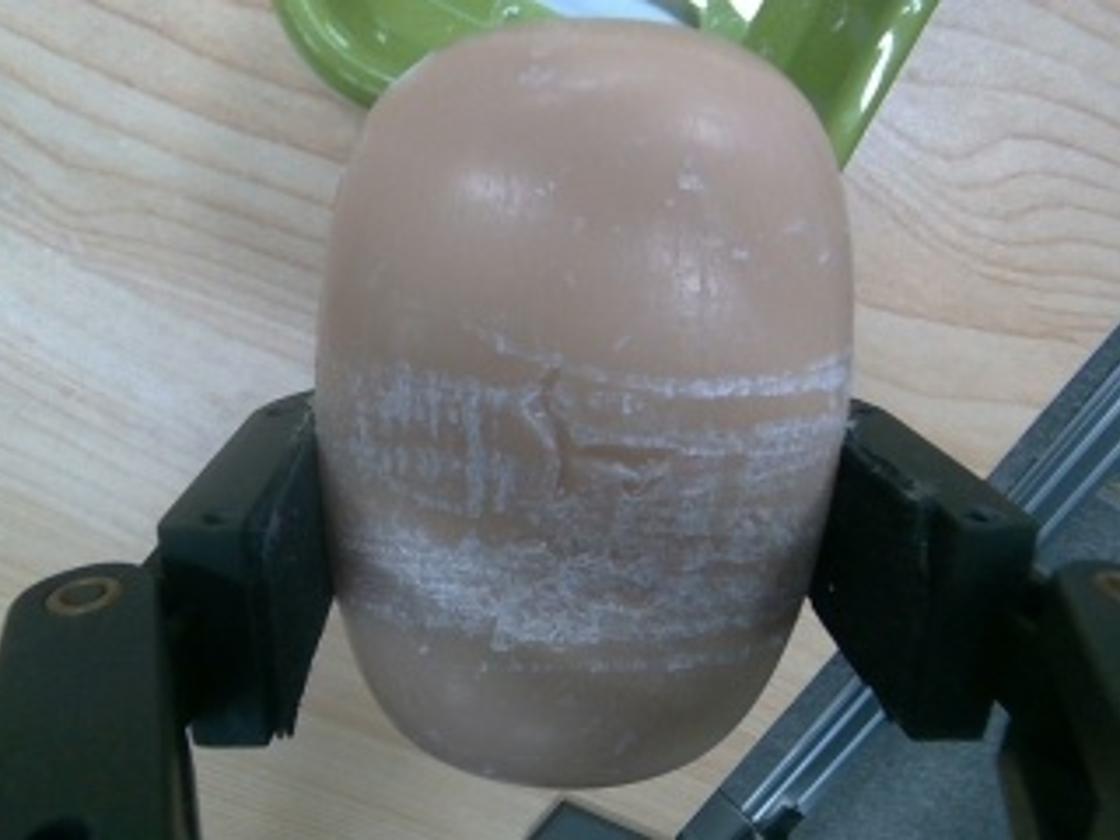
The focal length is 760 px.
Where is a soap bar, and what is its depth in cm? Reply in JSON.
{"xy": [586, 341], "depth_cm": 6.8}
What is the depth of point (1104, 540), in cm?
96.5
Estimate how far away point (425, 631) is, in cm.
8.1
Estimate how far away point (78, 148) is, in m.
0.147
